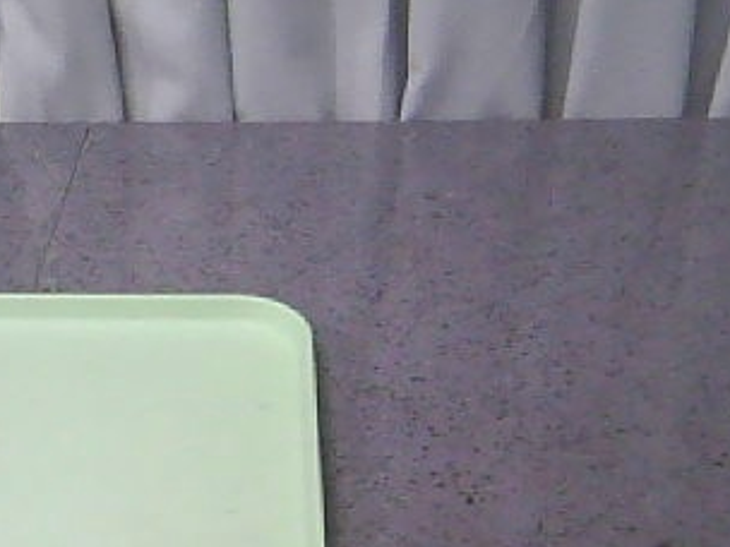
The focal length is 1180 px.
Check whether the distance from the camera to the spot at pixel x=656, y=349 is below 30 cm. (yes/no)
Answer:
No.
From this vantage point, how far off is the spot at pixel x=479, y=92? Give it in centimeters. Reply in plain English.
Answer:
The distance from the camera to the spot at pixel x=479, y=92 is 76.7 cm.
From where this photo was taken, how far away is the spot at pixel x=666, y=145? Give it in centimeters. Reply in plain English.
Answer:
The spot at pixel x=666, y=145 sits 72.4 cm from the camera.
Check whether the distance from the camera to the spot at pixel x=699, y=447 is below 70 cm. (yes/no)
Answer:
Yes.
